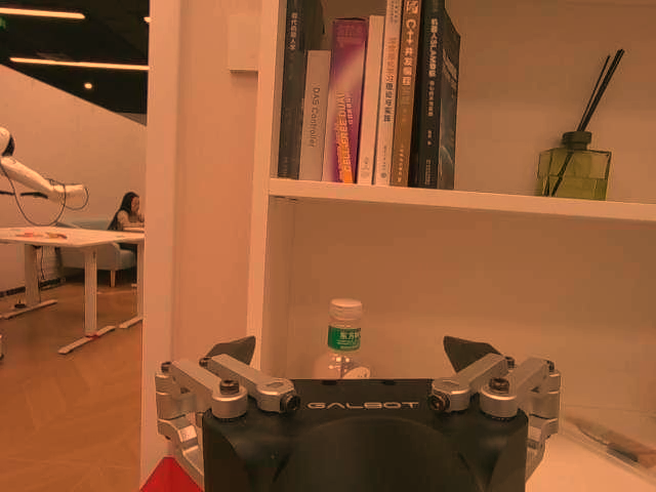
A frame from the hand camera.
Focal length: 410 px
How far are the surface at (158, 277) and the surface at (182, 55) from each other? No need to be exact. Just about 38 centimeters.
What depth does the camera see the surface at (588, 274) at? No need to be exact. Close to 67 centimeters.
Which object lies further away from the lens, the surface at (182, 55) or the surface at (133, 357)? The surface at (133, 357), by depth.
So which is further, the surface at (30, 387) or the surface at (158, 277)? The surface at (30, 387), it's more distant.
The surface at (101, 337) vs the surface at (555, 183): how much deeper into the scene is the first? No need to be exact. The gap is 234 centimeters.
